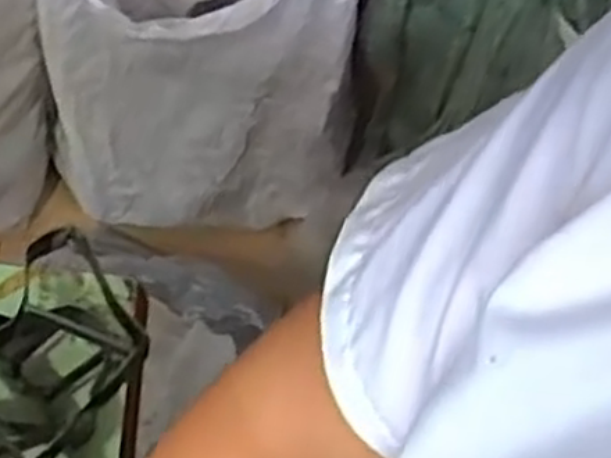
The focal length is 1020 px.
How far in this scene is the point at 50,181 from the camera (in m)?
1.810

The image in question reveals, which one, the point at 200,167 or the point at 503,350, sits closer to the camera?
the point at 503,350

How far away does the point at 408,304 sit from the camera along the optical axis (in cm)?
32.9

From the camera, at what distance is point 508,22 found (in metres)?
1.573

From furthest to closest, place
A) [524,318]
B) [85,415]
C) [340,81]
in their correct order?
[340,81], [85,415], [524,318]

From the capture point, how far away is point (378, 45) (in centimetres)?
169.5

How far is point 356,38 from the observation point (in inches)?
66.59

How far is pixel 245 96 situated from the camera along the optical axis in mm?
1744

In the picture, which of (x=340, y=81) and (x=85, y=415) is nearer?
(x=85, y=415)

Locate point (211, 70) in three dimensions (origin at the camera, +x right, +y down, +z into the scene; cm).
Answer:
(-15.5, -26.5, 168.6)

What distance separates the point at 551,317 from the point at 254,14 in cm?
132.6

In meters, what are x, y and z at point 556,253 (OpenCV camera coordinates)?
(0.056, 0.005, 0.250)

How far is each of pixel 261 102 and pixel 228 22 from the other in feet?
0.827

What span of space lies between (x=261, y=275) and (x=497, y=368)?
1.496 meters

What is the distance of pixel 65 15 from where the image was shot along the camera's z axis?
61.99 inches

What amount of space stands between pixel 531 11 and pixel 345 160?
1.381 ft

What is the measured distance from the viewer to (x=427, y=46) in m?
1.690

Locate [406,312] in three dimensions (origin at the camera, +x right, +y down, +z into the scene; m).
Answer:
(0.030, 0.025, 0.329)

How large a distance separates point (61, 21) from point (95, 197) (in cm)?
33.1

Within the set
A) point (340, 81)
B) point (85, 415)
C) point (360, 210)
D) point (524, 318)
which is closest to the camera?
point (524, 318)

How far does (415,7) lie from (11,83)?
65.6 centimetres

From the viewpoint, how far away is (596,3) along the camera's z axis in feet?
4.894

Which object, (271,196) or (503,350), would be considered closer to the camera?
(503,350)
